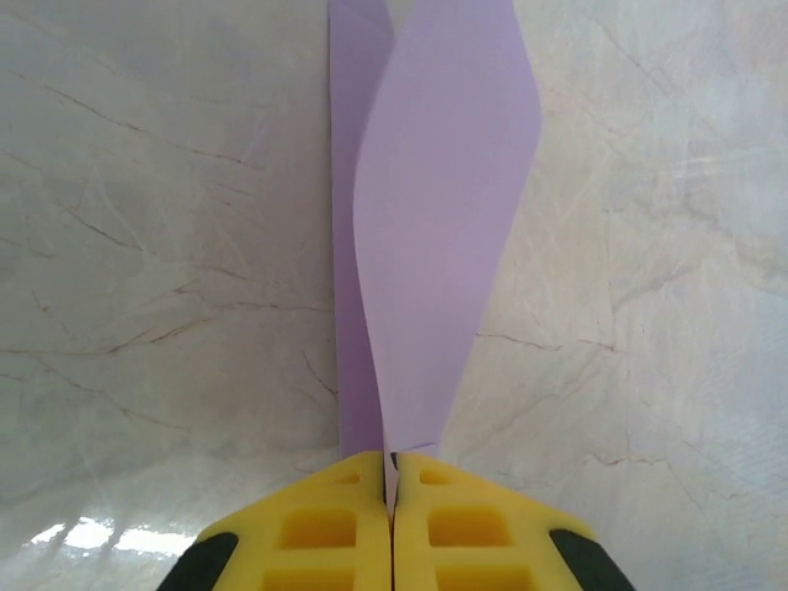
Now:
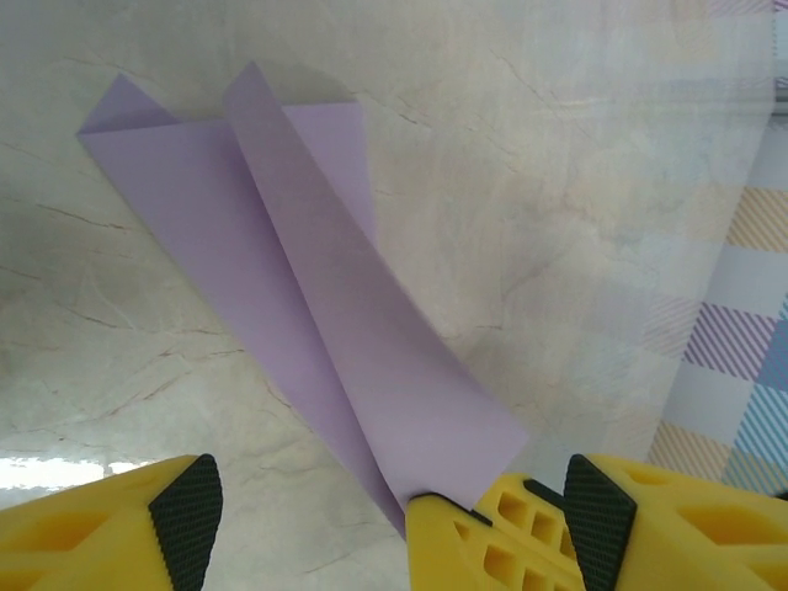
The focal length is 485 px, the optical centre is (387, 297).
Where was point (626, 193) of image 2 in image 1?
[769, 208]
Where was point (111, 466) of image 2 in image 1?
[104, 418]
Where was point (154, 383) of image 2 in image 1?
[164, 324]
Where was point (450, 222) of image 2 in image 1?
[538, 199]
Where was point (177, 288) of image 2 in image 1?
[199, 213]
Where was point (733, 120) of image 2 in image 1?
out of view
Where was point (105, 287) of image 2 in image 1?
[114, 195]
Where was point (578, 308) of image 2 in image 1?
[716, 344]
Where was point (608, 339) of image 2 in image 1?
[764, 395]
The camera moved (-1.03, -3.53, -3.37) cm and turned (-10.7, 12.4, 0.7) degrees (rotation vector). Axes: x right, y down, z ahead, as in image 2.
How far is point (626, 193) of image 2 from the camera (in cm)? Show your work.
Same point in image 1: (769, 208)
Lens distortion: small
With the camera's turn undone = (769, 208) rotated by (10.7, -12.4, -0.7) degrees = (634, 125)
Shift in y = 125 - 193 = -68 px
Pixels from centre = 125 - 297 = -172 px
Depth = (focal length × move down - pixels from centre × move ahead) / shift = (485 × (-3.53) - (-172) × (-3.37)) / (-68) = (-1712.05 - 579.64) / (-68) = -2291.69 / (-68) = 33.7 cm
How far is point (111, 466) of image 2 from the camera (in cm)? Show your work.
Same point in image 1: (104, 418)
Lens distortion: small
With the camera's turn undone = (104, 418) rotated by (10.7, -12.4, -0.7) degrees = (-46, 342)
Shift in x = -46 - 111 = -157 px
Pixels from centre = -46 - 387 = -433 px
Depth = (focal length × move right - pixels from centre × move ahead) / shift = (485 × (-1.03) - (-433) × (-3.37)) / (-157) = (-499.55 - 1459.21) / (-157) = -1958.76 / (-157) = 12.5 cm
